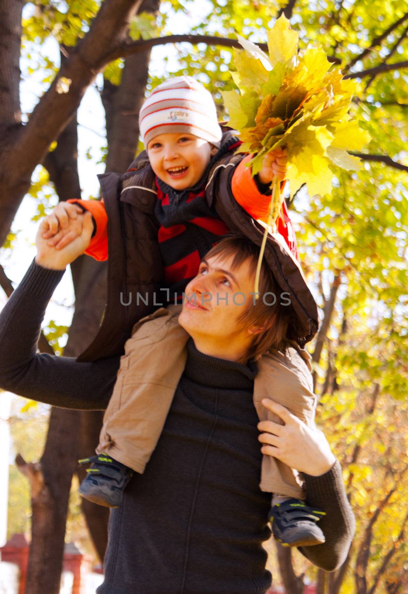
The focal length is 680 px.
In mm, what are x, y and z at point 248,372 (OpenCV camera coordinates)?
(153, 262, 2342)

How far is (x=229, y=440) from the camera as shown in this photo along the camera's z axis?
7.43ft

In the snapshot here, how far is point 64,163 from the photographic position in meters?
5.79

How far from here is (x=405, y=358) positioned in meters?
6.55

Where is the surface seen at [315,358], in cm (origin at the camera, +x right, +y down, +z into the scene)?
(125, 69, 759)

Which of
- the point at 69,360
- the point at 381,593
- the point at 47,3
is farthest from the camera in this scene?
the point at 381,593

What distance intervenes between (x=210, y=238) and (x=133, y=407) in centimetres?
72

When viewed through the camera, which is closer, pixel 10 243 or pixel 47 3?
pixel 47 3

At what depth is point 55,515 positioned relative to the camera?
4586mm

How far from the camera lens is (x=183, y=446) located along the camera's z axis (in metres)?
2.24

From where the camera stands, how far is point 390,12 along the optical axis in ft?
20.8

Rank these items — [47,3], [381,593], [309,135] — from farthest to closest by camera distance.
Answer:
[381,593]
[47,3]
[309,135]

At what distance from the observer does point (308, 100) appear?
6.36 ft

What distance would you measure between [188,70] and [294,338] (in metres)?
4.42

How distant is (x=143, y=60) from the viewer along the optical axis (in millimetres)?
5488

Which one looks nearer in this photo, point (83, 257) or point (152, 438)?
point (152, 438)

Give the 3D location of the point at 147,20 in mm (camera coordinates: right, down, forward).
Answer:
(-374, -1819, 4461)

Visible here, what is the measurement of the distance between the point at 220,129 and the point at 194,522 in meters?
1.57

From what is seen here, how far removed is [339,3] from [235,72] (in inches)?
210

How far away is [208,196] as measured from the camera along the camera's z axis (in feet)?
7.90

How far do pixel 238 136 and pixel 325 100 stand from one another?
11.2 inches

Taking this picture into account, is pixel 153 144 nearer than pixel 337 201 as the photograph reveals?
Yes

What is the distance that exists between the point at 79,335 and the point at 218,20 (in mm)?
3713
